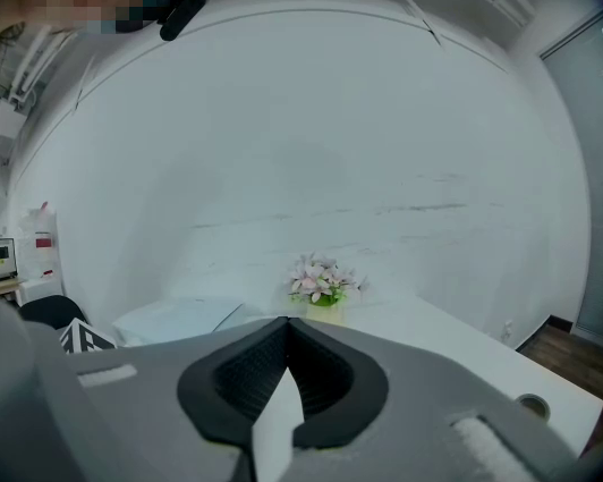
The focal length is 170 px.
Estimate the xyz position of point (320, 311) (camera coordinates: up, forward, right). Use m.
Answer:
(-0.174, 0.409, 0.048)

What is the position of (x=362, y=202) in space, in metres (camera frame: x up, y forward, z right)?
(0.117, 0.505, 0.186)

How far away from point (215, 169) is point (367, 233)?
52.1 cm

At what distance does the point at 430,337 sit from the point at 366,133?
0.597 m

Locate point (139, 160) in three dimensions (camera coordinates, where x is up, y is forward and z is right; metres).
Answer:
(0.320, 0.474, -0.635)

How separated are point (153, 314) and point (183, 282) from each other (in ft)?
0.509

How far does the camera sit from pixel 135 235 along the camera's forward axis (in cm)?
49.6

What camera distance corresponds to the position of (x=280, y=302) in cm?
52.0

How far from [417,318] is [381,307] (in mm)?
115

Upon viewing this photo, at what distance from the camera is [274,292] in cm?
51.8

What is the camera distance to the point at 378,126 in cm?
48.9

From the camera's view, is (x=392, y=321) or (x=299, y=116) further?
(x=299, y=116)

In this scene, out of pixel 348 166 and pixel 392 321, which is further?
pixel 348 166

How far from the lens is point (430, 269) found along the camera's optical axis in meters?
0.522

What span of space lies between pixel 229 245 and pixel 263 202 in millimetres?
171

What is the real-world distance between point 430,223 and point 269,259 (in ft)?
1.792

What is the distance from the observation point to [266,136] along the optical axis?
48.5 cm

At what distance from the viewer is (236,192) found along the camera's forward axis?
19.50 inches

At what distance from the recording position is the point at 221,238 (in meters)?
0.504

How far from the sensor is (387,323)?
407 mm
